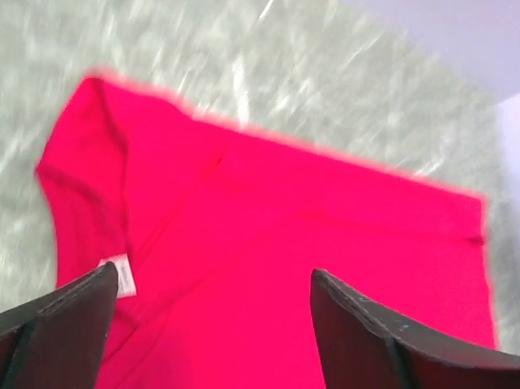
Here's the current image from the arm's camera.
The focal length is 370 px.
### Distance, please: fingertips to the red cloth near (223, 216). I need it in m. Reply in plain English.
0.188 m.

